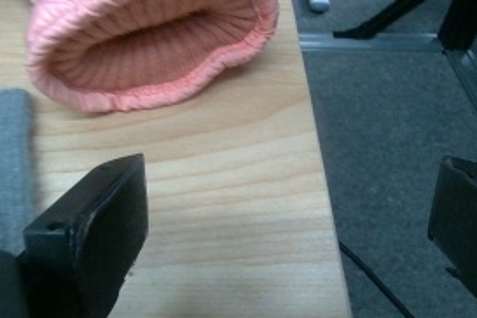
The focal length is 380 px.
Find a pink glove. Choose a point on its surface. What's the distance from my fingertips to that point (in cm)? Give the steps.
Where the fingertips would meet: pixel (280, 189), depth ≈ 11.2 cm
Pink glove: pixel (149, 18), depth ≈ 13.9 cm
Ahead = object depth - fingertip depth = 13.9 - 11.2 = 2.7 cm
Right of the fingertips ≈ -4.6 cm
Down from the fingertips ≈ -6.1 cm
Distance = √(ahead² + right² + down²) = √(2.7² + (-4.6)² + (-6.1)²) = 8.1 cm
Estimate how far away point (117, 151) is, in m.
0.15
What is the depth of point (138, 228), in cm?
9.1
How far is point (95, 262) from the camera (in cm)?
6.9
